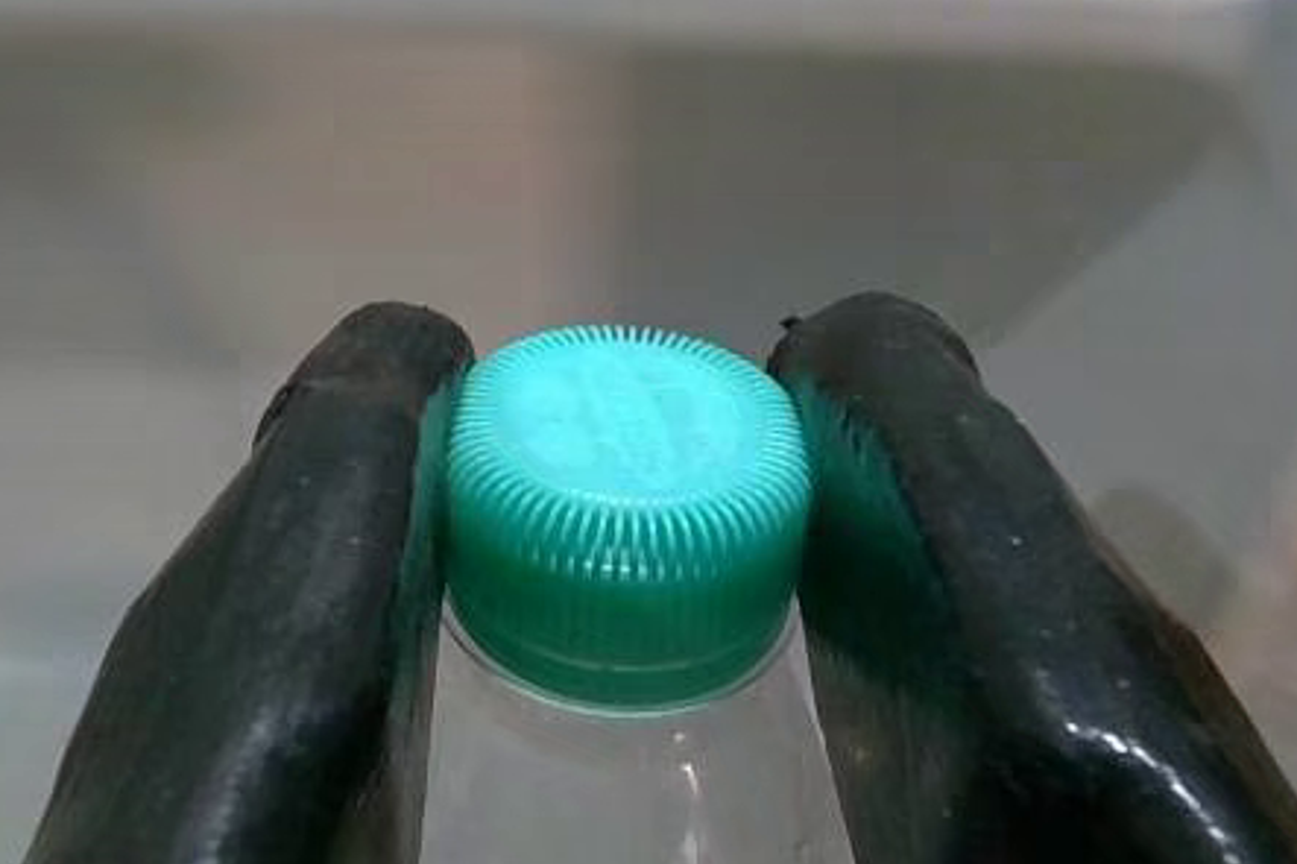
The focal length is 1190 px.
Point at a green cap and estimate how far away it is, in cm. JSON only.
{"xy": [628, 464], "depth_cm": 8.3}
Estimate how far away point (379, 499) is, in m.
0.07
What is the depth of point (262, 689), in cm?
5.7
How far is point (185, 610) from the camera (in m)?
0.06
